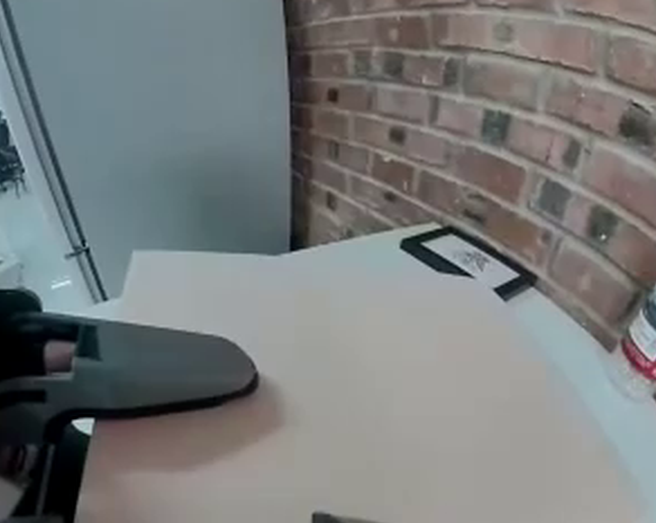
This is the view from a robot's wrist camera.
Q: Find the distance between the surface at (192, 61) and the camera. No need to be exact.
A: 59 cm
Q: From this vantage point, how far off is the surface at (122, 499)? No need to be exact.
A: 8 cm
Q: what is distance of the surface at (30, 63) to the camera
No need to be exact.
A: 42 cm
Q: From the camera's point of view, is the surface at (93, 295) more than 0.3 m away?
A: Yep
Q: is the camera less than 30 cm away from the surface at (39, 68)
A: Nope
